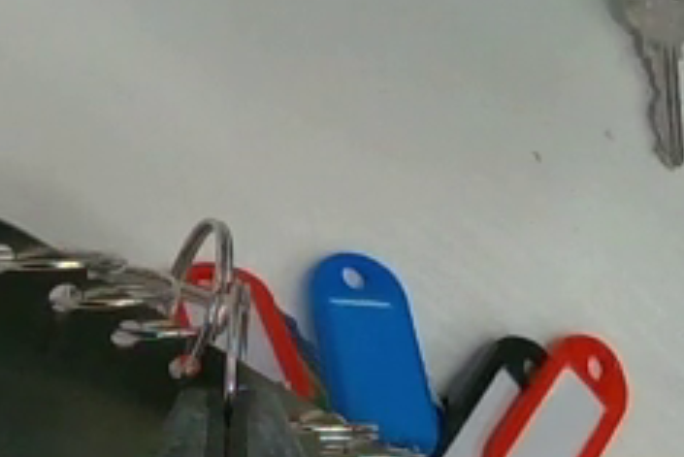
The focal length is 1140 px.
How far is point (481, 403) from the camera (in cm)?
23.3
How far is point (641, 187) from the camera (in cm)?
26.4
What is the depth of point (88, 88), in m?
0.234
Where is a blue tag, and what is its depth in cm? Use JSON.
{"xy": [365, 342], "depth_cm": 22.9}
